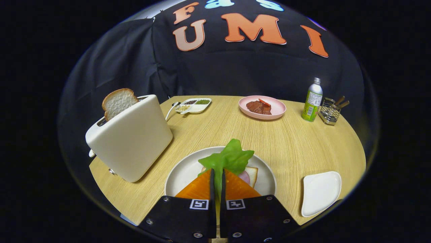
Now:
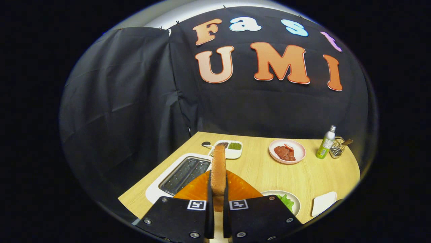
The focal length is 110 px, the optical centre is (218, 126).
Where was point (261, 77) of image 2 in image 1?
[232, 39]
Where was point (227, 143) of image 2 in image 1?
[196, 101]
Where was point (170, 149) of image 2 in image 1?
hidden
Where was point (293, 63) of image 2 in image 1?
[265, 27]
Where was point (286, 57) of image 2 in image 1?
[257, 23]
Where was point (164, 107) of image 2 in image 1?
[144, 79]
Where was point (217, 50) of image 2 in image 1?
[191, 24]
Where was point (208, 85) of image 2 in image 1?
[184, 53]
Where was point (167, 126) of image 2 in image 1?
hidden
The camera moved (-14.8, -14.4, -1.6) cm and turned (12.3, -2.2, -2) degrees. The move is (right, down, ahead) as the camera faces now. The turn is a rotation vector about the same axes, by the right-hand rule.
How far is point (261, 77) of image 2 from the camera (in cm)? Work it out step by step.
In image 1: (232, 39)
Lens distortion: too large to triangulate
Depth ~ 61.1 cm
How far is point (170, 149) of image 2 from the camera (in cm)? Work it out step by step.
In image 1: hidden, so can't triangulate
Depth ~ 91.8 cm
